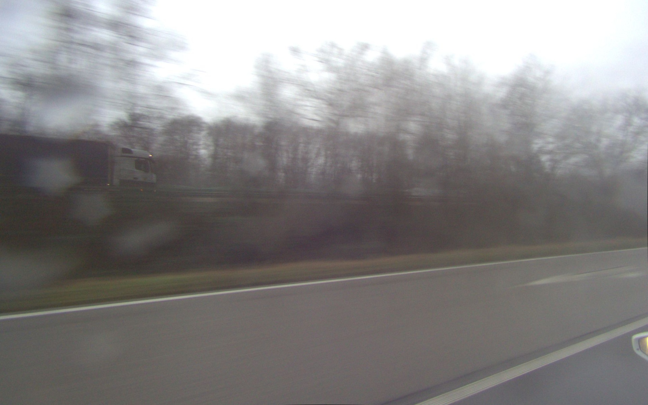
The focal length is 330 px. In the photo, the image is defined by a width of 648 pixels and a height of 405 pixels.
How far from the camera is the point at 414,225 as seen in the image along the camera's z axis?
45.3 ft

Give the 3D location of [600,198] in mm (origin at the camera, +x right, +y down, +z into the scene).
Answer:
(17794, -401, 21543)

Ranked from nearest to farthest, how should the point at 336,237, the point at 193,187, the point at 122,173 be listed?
the point at 122,173
the point at 193,187
the point at 336,237

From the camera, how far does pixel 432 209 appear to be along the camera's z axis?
47.2 feet

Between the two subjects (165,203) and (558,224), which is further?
(558,224)

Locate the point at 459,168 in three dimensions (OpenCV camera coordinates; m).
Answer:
(6.65, -1.72, 16.55)

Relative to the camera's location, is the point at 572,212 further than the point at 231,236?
Yes

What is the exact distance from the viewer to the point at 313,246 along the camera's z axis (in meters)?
11.5

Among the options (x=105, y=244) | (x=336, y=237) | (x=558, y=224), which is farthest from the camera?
(x=558, y=224)

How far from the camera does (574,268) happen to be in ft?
26.0

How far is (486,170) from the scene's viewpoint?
1762cm

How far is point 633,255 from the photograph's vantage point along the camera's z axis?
33.0 feet

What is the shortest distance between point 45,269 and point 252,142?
655cm

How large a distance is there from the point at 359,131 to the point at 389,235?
4375mm

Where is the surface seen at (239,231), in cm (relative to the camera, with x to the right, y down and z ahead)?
(-272, 78, 1043)

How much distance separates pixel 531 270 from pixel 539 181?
49.2 ft

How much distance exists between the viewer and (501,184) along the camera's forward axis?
56.4 feet

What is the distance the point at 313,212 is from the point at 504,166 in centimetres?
1153

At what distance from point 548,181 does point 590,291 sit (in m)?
16.5

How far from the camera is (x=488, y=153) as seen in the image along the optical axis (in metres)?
17.1

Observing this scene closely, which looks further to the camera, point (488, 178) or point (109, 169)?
point (488, 178)

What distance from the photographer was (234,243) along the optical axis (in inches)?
406

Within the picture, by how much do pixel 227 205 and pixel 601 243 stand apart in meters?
14.1
